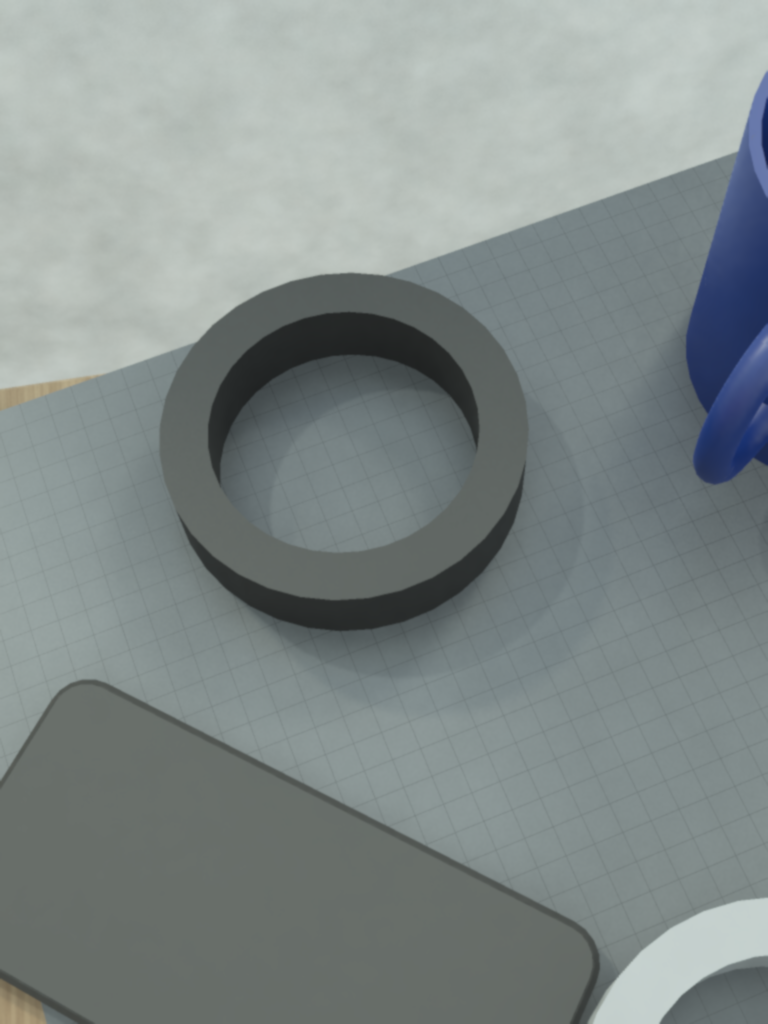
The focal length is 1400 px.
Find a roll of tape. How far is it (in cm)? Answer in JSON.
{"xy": [317, 333], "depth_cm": 41.5}
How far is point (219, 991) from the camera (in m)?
0.344
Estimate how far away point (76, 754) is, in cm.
37.1
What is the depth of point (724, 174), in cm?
45.1
